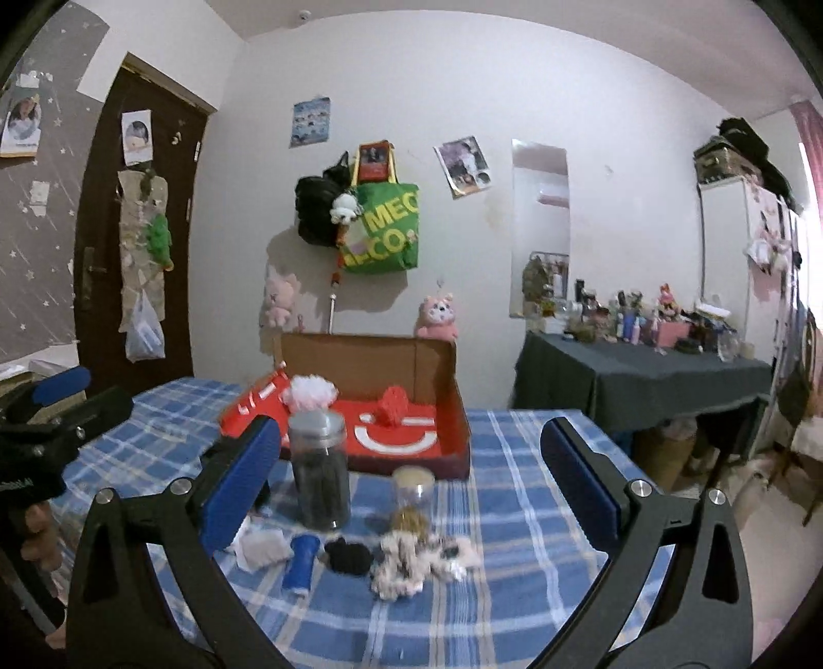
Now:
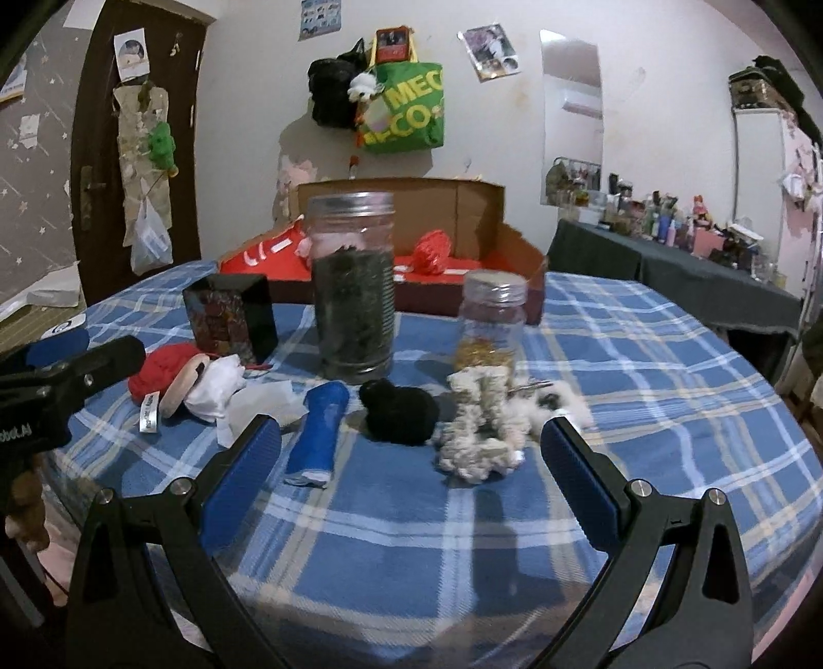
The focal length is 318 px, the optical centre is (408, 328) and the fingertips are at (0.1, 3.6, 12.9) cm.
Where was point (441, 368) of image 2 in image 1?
[381, 525]
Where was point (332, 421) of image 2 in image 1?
[309, 560]
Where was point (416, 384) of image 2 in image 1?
[362, 538]
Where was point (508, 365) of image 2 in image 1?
[423, 528]
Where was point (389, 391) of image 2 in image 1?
[342, 547]
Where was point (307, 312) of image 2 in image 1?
[290, 469]
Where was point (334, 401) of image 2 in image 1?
[310, 547]
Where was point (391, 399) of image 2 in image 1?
[343, 551]
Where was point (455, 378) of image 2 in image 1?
[383, 540]
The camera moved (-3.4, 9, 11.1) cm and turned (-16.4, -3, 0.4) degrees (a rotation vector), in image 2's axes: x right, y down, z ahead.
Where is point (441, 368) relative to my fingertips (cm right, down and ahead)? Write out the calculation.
In image 1: (381, 525)
Lens distortion: too large to triangulate
Estimated depth ≈ 23.8 cm
Right of the camera = (x - centre x) * depth / focal length = (441 - 408) * 23.8 / 318 = 2.5 cm
Down from the camera = (y - centre y) * depth / focal length = (368 - 328) * 23.8 / 318 = 3.0 cm
Offset = (right, down, depth) - fingertips = (2.5, 3.0, 23.8) - (0.1, 3.6, 12.9) = (2.4, -0.6, 10.9) cm
Between the fingers? no
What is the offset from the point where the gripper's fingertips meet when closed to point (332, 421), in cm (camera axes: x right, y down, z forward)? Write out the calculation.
In image 1: (309, 560)
Lens distortion: too large to triangulate
Estimated depth ≈ 16.6 cm
Right of the camera ≈ -4.2 cm
Down from the camera ≈ 5.1 cm
Offset = (right, down, depth) - fingertips = (-4.2, 5.1, 16.6) - (0.1, 3.6, 12.9) = (-4.3, 1.5, 3.7) cm
Between the fingers? no
